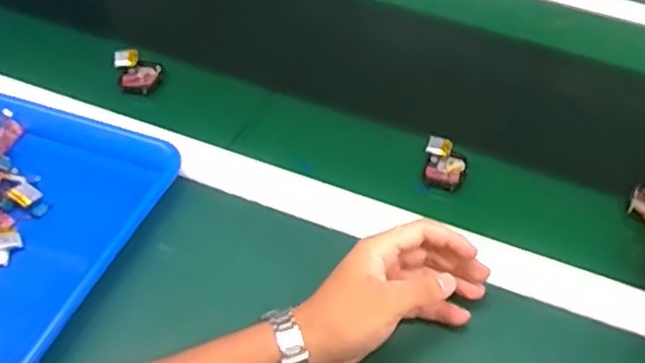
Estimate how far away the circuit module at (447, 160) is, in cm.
60.2
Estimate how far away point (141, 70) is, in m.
0.656
